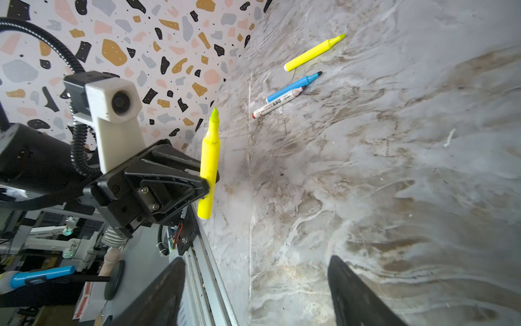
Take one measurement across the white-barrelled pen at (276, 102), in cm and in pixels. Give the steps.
Actual size ~ 11.9 cm
Opposite edges: (252, 116), (303, 88)
Apparent size = sqrt((303 - 252)**2 + (116 - 88)**2) = 58 px
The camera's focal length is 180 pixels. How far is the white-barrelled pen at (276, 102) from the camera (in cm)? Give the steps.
Depth = focal length * actual size / apparent size = 180 * 11.9 / 58 = 36.9 cm
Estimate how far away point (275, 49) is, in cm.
48.2
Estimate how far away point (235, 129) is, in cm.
46.1
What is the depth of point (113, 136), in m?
0.178
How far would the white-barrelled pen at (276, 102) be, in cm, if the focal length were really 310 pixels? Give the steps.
Depth = focal length * actual size / apparent size = 310 * 11.9 / 58 = 63.6 cm
